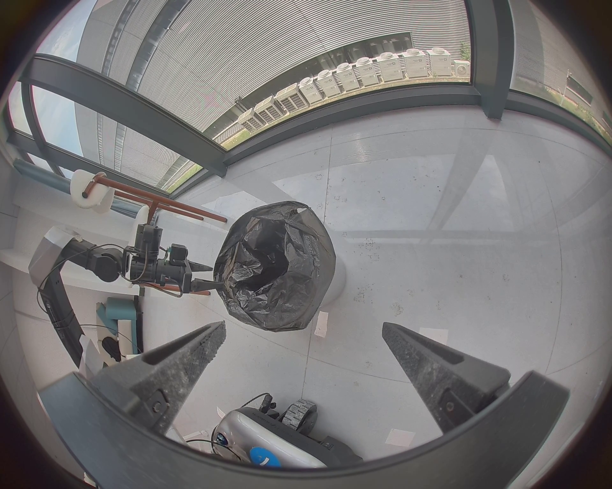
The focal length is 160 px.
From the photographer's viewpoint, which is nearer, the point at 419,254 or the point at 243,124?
the point at 419,254

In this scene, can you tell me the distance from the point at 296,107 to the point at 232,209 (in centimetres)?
62.0

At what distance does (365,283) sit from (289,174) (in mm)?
539

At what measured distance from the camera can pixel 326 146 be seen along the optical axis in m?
0.61

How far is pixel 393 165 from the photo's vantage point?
46.0cm

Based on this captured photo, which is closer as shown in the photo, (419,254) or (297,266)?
(297,266)

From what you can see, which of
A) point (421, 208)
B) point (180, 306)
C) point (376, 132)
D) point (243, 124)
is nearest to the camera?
point (421, 208)

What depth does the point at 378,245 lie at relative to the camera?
448mm

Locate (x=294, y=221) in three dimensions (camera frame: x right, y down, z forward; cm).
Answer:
(-1.8, -4.1, 28.0)

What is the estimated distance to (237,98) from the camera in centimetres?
58.5

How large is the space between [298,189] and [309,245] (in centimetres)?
43.9

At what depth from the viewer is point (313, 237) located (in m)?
0.27

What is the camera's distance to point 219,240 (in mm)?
875

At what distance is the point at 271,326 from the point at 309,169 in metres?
0.59

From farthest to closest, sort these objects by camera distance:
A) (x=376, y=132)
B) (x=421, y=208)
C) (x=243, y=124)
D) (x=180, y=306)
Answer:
(x=180, y=306) > (x=243, y=124) > (x=376, y=132) > (x=421, y=208)

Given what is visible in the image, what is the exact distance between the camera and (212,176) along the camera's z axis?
1.14m

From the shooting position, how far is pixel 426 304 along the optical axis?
1.154ft

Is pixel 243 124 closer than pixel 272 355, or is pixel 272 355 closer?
pixel 272 355

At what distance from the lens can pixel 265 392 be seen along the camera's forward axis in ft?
1.72

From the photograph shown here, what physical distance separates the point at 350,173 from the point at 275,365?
753mm

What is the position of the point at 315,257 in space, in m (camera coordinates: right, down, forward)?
(0.017, 0.019, 0.267)

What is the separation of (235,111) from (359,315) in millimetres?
1049

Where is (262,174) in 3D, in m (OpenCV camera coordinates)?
(-0.217, -0.359, 0.789)
